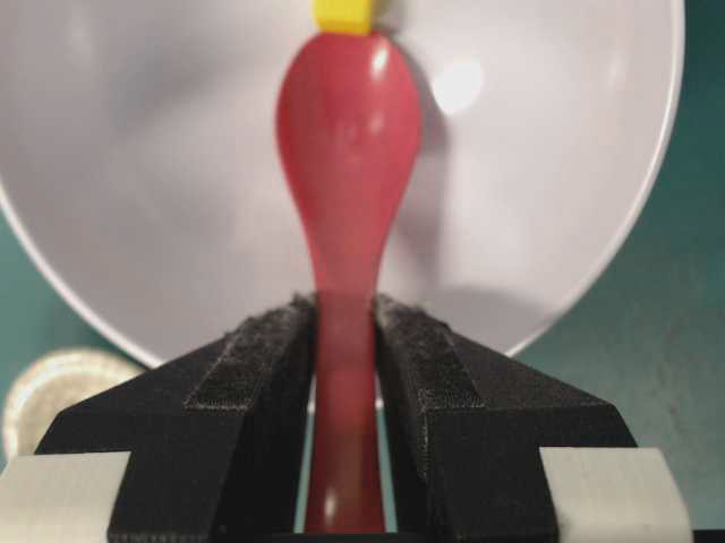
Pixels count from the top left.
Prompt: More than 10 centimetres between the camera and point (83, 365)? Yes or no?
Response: yes

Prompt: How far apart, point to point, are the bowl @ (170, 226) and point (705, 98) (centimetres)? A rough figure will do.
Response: ~15 centimetres

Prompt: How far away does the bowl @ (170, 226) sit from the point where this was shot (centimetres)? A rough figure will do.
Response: ~20 centimetres

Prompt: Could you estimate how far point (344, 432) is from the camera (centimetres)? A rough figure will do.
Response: ~15 centimetres

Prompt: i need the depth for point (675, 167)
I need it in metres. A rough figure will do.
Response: ~0.21 metres

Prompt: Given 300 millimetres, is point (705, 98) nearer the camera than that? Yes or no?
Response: yes

